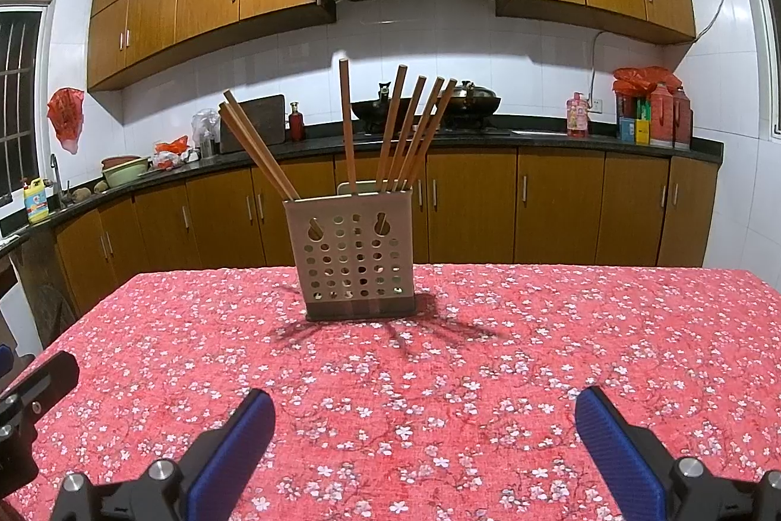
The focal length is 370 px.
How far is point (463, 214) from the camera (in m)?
1.522
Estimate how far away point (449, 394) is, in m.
0.296
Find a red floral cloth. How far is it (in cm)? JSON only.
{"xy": [426, 470], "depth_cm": 22.8}
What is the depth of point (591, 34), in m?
1.600
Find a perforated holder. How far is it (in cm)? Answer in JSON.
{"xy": [350, 243], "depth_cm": 37.2}
